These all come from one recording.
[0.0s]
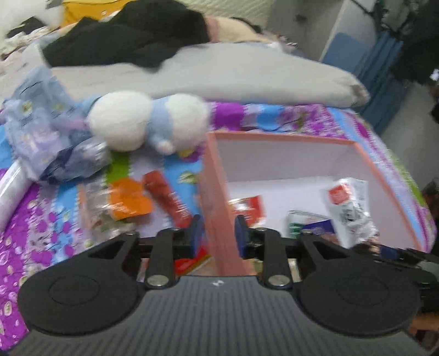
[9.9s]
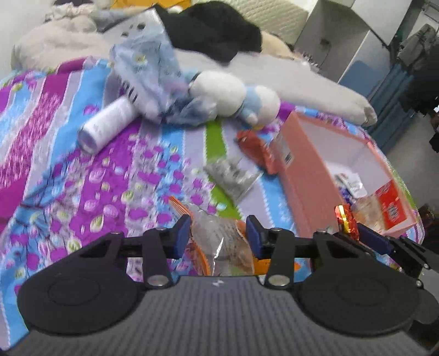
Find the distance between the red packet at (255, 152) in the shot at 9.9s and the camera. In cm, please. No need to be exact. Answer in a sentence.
The estimated depth of the red packet at (255, 152) in the shot at 9.9s from the camera is 44 cm.
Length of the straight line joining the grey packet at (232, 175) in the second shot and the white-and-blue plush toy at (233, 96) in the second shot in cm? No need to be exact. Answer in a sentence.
The 3D distance between the grey packet at (232, 175) in the second shot and the white-and-blue plush toy at (233, 96) in the second shot comes to 20 cm.
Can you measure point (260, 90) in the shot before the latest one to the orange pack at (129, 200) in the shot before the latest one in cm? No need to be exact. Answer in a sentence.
distance from point (260, 90) in the shot before the latest one to the orange pack at (129, 200) in the shot before the latest one is roughly 45 cm
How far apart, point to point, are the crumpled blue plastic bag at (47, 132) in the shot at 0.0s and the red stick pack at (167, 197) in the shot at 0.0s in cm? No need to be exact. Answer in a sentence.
In the real scene, the crumpled blue plastic bag at (47, 132) in the shot at 0.0s and the red stick pack at (167, 197) in the shot at 0.0s are separated by 27 cm, point to point.
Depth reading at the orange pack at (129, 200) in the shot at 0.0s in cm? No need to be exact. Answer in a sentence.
Relative to the camera, the orange pack at (129, 200) in the shot at 0.0s sits at a depth of 27 cm.
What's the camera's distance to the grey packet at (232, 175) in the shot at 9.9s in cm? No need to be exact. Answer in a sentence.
The range from the camera to the grey packet at (232, 175) in the shot at 9.9s is 38 cm.
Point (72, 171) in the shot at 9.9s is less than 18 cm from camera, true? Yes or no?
no
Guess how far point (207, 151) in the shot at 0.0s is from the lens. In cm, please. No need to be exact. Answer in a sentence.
Point (207, 151) in the shot at 0.0s is at a depth of 29 cm.
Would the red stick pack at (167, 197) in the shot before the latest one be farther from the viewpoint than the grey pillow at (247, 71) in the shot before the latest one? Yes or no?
no
